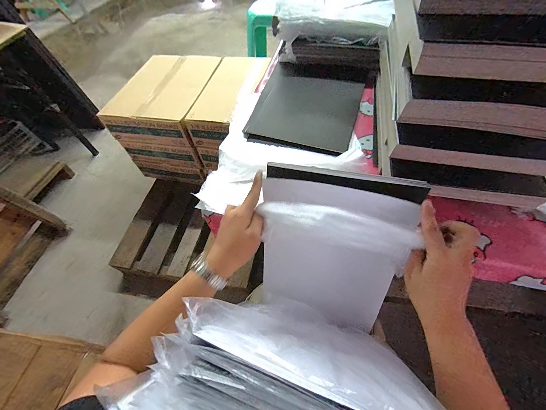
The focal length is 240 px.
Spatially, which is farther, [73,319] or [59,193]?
[59,193]

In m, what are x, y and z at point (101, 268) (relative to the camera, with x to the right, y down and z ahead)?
(-0.894, 0.331, 1.257)

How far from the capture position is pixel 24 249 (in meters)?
1.218

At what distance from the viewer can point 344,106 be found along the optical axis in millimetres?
673

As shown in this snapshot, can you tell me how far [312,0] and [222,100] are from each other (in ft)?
1.636

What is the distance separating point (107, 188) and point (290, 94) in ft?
4.562

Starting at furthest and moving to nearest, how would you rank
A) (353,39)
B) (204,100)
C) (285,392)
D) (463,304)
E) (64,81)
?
(64,81), (204,100), (353,39), (463,304), (285,392)

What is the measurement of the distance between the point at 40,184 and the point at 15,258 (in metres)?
0.486

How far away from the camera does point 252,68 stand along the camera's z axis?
1174 mm

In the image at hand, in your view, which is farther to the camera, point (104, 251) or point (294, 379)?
point (104, 251)

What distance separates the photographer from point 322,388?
227mm

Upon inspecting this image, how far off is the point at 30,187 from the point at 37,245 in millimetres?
416

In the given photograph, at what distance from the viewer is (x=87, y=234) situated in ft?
4.496

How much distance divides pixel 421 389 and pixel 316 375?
0.155 meters

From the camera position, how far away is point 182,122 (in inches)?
39.63

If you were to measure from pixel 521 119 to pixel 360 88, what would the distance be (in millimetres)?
457

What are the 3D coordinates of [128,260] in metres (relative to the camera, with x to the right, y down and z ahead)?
(-0.679, 0.260, 1.133)

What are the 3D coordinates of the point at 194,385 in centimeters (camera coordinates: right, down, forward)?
(-7.8, 17.8, 23.8)

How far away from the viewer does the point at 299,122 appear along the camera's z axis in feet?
2.136

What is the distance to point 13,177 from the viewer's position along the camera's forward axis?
142.4cm

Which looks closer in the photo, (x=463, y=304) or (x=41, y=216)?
(x=463, y=304)

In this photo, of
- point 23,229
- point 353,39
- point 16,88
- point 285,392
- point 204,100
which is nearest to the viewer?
point 285,392

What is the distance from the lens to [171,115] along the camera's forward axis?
39.54 inches
